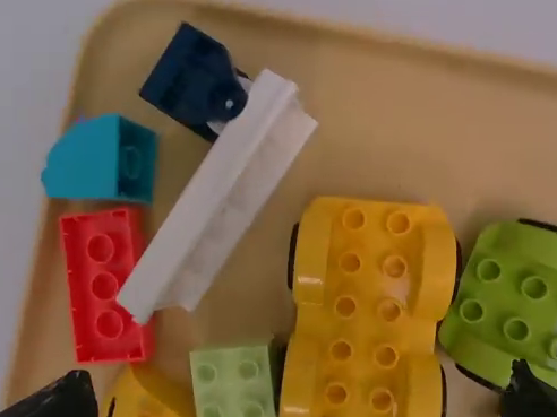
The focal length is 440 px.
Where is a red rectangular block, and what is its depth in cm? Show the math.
Location: (105, 284)
Endpoints: (100, 210), (112, 361)
Span in the image = √((112 − 100)² + (361 − 210)²) = 151 px
Physical span ≈ 6.5 cm
Depth = focal length × physical span / span in the image = 440 × 6.5 / 151 = 18.9 cm
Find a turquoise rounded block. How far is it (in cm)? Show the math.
Location: (101, 159)
Endpoints: (96, 199), (102, 115)
Span in the image = √((102 − 96)² + (199 − 115)²) = 84 px
Physical span ≈ 3.3 cm
Depth = focal length × physical span / span in the image = 440 × 3.3 / 84 = 17.3 cm
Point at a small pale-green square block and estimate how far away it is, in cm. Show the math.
Location: (233, 388)
Endpoints: (193, 390), (272, 383)
Span in the image = √((272 − 193)² + (390 − 383)²) = 79 px
Physical span ≈ 3.2 cm
Depth = focal length × physical span / span in the image = 440 × 3.2 / 79 = 17.8 cm
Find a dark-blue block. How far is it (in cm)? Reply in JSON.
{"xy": [194, 80], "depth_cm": 16.2}
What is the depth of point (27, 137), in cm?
20.5
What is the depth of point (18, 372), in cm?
20.5
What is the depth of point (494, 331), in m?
0.160
